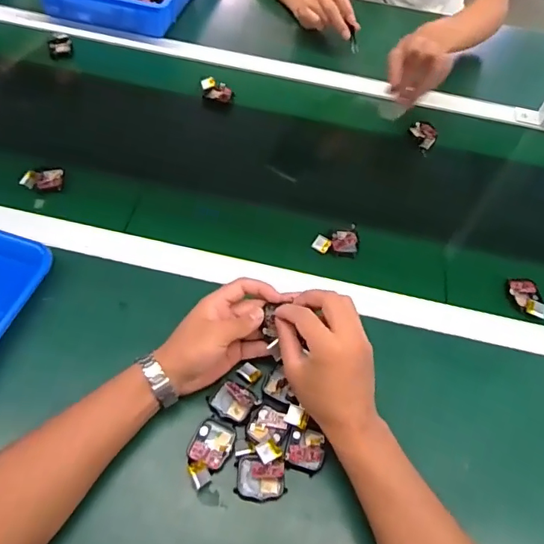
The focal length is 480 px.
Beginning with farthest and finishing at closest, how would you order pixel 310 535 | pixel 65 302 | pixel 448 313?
pixel 448 313 > pixel 65 302 > pixel 310 535

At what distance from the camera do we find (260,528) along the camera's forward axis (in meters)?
0.43

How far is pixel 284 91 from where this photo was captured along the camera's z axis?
3.947 feet

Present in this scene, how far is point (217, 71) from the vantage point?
1169mm

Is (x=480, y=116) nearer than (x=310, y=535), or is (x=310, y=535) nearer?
(x=310, y=535)

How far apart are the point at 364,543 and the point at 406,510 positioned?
7.0cm

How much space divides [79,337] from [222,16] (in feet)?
2.54

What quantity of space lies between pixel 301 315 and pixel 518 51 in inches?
48.16

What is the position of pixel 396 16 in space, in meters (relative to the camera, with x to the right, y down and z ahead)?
(0.284, -0.582, 1.095)

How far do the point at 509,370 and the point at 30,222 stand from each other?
0.70m

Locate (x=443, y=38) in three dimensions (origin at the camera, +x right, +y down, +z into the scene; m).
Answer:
(0.265, -0.362, 0.745)

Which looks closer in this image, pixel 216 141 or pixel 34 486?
pixel 34 486

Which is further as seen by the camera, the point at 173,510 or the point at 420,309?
the point at 420,309

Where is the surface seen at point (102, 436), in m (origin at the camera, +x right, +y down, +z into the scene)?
(-0.149, 0.145, 0.423)

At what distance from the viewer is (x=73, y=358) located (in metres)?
0.54

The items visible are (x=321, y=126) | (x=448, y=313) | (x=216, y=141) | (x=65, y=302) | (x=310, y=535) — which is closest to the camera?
(x=310, y=535)

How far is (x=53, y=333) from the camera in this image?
1.721ft

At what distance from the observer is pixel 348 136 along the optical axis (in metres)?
1.29

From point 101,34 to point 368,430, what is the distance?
2.636 feet

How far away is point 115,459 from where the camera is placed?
0.44m

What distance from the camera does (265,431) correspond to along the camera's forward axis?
1.540ft

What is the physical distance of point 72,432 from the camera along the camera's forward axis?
41.2cm

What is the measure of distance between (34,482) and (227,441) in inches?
6.55
